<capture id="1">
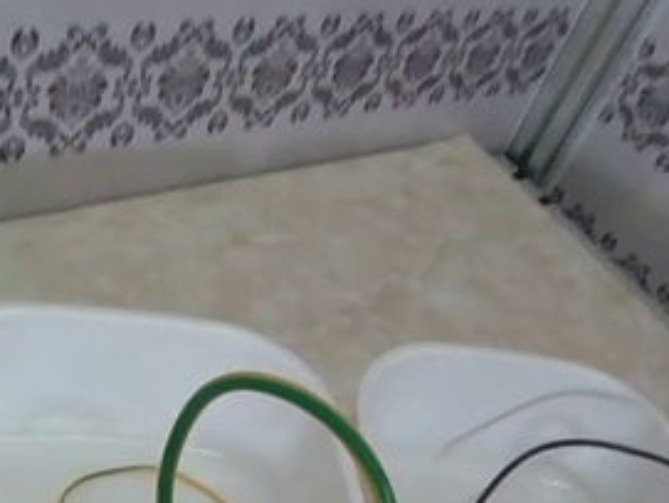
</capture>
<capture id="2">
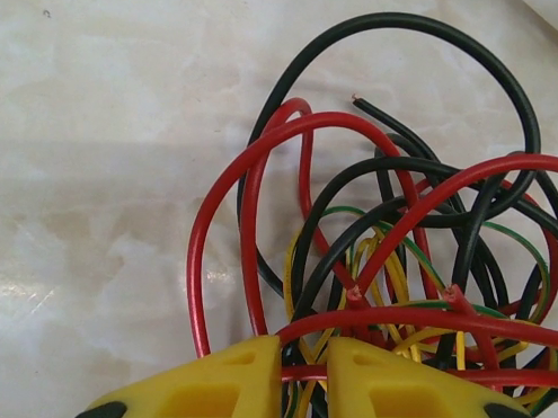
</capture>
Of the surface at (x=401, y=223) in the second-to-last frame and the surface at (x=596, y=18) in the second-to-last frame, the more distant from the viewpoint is the surface at (x=596, y=18) in the second-to-last frame.
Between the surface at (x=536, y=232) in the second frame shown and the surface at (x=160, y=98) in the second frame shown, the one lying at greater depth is the surface at (x=536, y=232) in the second frame shown.
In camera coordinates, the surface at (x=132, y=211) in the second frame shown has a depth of 116 mm.
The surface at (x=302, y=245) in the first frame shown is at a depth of 555 mm.
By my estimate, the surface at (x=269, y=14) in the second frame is 136 mm from the camera.
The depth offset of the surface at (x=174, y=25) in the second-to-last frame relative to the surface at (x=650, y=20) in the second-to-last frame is -214 mm.
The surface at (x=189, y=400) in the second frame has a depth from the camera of 74 mm.
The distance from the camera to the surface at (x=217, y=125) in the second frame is 127 mm.
